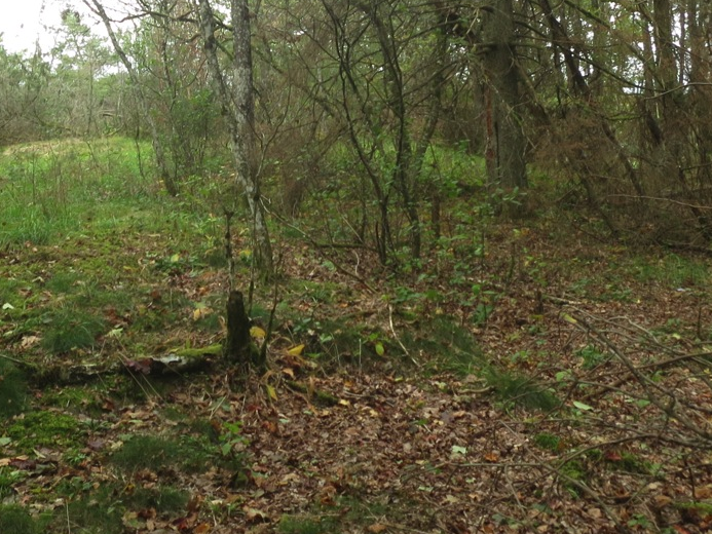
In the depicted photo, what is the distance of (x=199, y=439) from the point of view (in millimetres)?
5162

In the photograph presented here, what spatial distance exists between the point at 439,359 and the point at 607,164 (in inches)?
203

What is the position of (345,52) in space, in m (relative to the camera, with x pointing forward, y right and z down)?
(8.36, -0.13, -2.48)

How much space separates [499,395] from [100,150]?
38.8 ft

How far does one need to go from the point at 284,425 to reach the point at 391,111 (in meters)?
5.03

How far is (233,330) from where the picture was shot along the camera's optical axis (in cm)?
599

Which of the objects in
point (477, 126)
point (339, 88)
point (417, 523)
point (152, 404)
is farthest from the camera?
point (477, 126)

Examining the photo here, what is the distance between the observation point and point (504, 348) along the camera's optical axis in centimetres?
723

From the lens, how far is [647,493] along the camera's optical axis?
16.4 ft

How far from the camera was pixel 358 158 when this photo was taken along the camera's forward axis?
367 inches

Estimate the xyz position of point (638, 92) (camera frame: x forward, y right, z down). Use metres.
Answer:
(10.30, 3.67, -2.37)

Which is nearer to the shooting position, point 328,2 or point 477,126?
point 328,2

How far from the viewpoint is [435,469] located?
5.17m

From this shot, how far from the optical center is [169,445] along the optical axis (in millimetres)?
4955

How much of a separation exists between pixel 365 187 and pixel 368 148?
44.7 inches

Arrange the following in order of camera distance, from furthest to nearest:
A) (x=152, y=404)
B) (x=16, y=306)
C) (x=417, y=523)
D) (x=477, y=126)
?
(x=477, y=126) → (x=16, y=306) → (x=152, y=404) → (x=417, y=523)

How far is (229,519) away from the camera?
14.7 ft

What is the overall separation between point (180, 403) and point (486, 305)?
3.60m

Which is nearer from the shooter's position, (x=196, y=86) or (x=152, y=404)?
(x=152, y=404)

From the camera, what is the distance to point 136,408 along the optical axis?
5.40 m

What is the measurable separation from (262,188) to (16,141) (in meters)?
11.1

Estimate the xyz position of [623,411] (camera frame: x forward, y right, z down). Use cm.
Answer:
(598, 187, 98)

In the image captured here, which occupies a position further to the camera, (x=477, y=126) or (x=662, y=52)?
(x=477, y=126)
